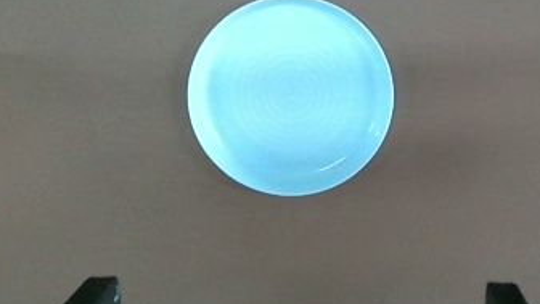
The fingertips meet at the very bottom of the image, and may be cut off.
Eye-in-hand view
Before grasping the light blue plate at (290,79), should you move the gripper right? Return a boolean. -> False
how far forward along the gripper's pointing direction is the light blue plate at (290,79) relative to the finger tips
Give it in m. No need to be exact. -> 0.41 meters.
